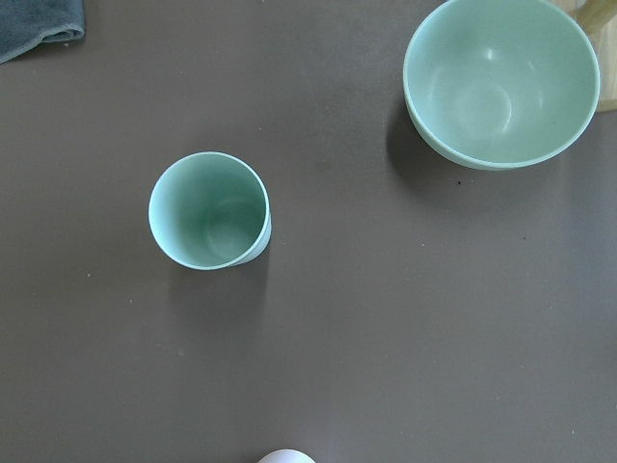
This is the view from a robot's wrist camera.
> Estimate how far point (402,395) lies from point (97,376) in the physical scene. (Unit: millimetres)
238 mm.
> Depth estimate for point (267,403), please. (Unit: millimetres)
341 mm.
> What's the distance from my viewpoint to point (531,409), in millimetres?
328 mm.
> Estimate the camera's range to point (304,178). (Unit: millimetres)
367 mm.
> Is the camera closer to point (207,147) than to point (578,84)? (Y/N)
N.
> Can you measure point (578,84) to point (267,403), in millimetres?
326 mm.
